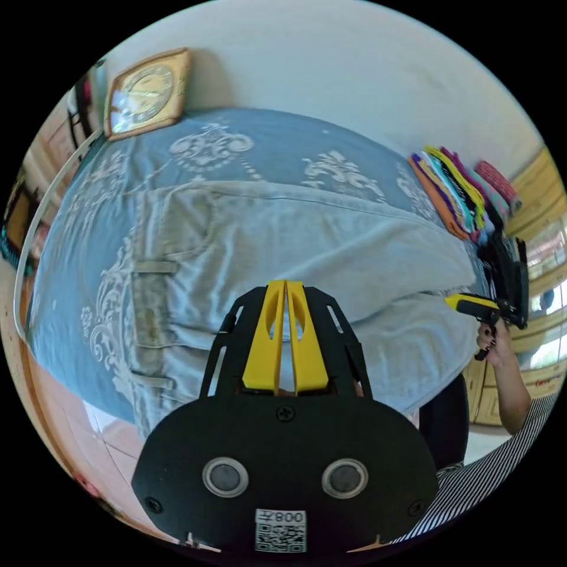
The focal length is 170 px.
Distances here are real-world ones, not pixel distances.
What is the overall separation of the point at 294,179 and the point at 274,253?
0.246 metres

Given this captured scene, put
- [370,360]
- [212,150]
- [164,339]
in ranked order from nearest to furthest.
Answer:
[164,339] < [370,360] < [212,150]

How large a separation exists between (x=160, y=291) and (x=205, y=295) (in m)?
0.080

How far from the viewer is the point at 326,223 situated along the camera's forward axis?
36.3cm

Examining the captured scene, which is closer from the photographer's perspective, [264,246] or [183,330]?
[183,330]

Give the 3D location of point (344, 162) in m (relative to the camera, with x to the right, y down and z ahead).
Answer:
(0.209, -0.450, 0.470)

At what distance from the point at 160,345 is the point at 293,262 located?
0.926ft

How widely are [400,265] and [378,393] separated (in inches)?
12.67

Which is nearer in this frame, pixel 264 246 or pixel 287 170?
pixel 264 246

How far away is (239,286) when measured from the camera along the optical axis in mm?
270

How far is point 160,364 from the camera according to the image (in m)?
0.208

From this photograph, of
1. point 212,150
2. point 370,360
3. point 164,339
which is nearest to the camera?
point 164,339

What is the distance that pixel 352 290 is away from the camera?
306 millimetres

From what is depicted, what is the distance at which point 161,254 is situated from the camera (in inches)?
9.08

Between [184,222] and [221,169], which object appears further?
[221,169]

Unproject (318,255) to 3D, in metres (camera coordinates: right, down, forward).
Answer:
(0.068, -0.070, 0.335)

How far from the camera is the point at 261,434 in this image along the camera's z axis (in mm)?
41

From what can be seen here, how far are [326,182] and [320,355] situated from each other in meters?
0.500

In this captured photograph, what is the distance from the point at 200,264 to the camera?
256mm

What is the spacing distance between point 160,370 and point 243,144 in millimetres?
623

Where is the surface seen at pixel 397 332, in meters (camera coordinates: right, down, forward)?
(0.260, 0.099, 0.328)

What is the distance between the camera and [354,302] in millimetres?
297

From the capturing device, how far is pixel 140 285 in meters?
0.204
